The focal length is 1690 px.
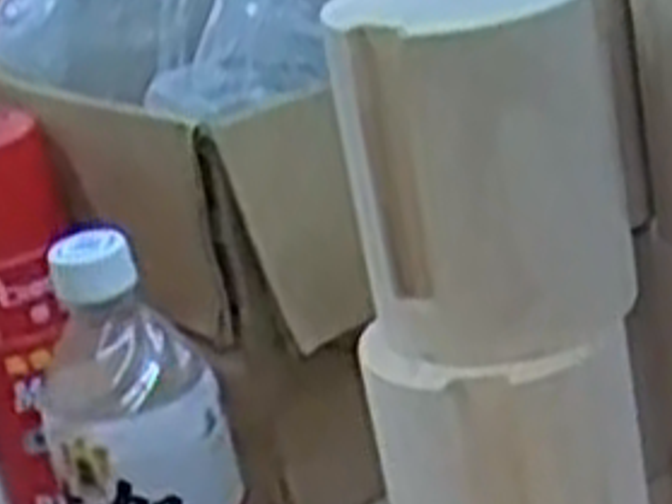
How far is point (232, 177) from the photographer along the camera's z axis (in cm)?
71.4

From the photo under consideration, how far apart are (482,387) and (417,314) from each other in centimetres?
3.0

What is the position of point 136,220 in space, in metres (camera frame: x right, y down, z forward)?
(-0.088, -0.014, 0.777)

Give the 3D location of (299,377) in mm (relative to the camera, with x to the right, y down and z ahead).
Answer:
(-15, 55, 746)

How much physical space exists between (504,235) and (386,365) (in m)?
0.056

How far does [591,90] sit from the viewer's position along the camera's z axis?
0.461m

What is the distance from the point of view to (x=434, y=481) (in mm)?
497

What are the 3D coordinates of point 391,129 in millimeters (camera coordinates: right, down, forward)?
(15, -34, 473)

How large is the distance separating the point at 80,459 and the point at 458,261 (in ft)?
0.784

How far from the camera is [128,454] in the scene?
0.659 m

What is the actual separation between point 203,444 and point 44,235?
172 millimetres

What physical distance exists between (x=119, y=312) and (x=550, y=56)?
27.5 cm

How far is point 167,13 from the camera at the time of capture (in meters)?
0.893

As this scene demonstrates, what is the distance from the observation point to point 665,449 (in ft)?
1.926

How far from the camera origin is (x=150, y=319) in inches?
26.39

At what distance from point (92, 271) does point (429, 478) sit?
0.210 meters

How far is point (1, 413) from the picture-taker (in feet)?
2.682

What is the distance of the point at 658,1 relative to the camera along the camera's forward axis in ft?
1.621
